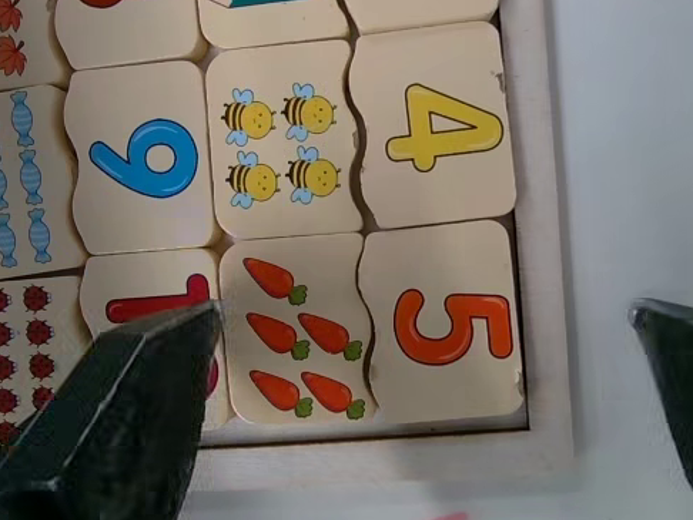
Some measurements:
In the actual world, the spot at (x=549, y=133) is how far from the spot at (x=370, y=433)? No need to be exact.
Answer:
approximately 0.07 m
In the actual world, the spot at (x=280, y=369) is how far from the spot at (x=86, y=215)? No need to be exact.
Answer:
approximately 0.05 m
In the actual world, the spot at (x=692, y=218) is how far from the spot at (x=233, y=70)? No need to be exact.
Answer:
approximately 0.09 m
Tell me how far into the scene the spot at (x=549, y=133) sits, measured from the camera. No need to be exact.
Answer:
approximately 0.10 m
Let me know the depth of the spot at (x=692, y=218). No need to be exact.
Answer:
approximately 0.10 m
